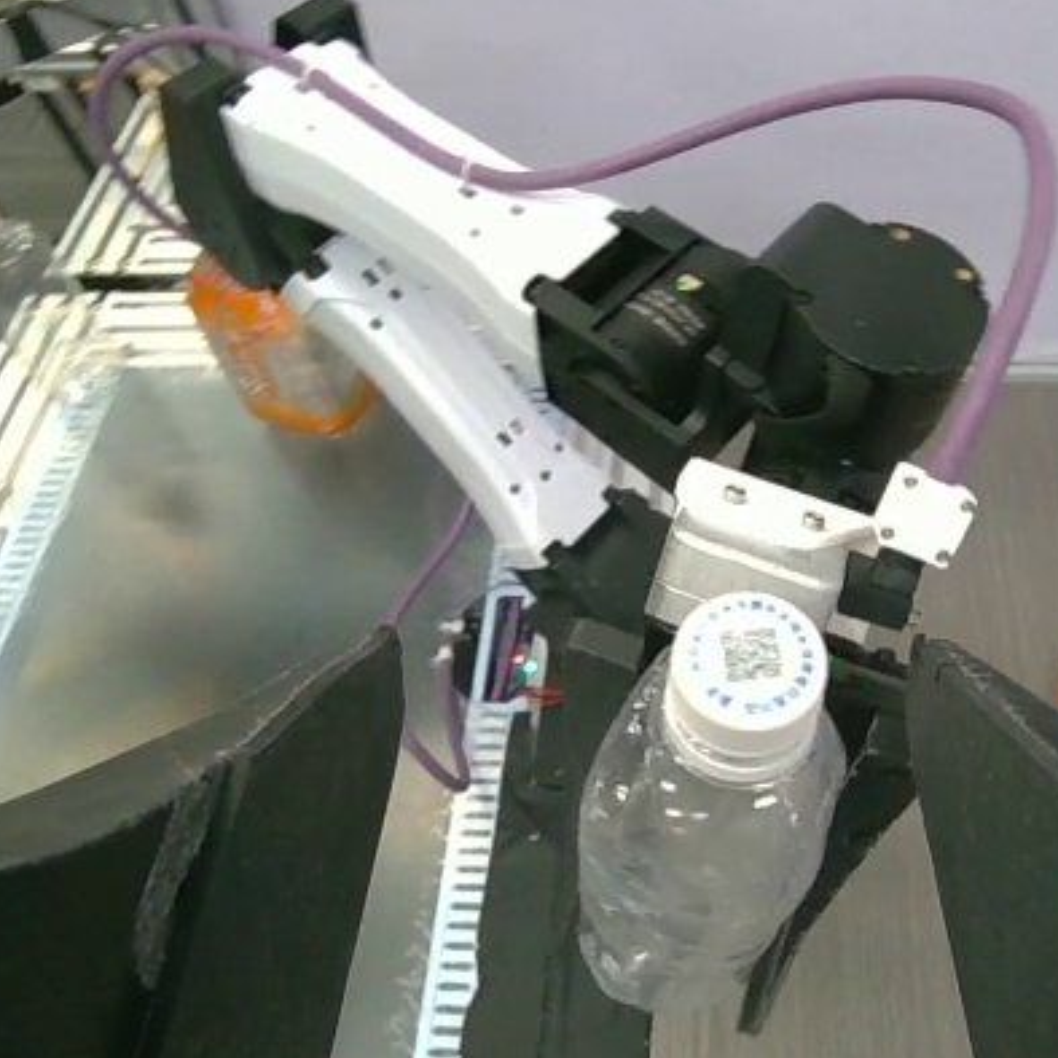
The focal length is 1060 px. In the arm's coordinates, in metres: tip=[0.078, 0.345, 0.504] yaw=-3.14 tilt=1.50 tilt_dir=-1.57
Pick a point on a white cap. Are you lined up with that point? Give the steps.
White cap: at (747, 680)
Spot straight below the gripper: (674, 887)
Gap right in the picture ≈ 0.016 m
Gap up in the picture ≈ 0.019 m
Picture right, in the arm's axes = (cos(yaw), sin(yaw)) = (cos(-3.14), sin(-3.14)) = (-1.000, -0.002)
Picture up, in the arm's axes = (-sin(yaw), cos(yaw)) = (0.002, -1.000)
Move = gap right × picture right + gap up × picture up = 0.016 × (-1.000, -0.002) + 0.019 × (0.002, -1.000) = (-0.016, -0.019) m
Goal = tip + move = (0.078, 0.345) + (-0.016, -0.019) = (0.062, 0.326) m
Length of the move = √((-0.016)² + (-0.019)²) = 0.025 m
Lined up (within 0.02 m)? 0.025 ≥ 0.02, so no
